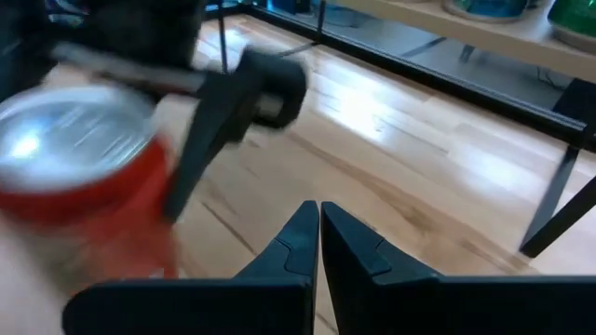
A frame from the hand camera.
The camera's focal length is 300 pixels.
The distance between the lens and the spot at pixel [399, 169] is 12 inches.
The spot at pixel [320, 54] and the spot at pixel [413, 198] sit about 13 inches from each other.
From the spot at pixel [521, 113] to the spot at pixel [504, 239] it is 8 inches.
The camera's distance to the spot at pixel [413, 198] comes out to 11 inches.
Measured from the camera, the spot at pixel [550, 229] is 8 inches away.
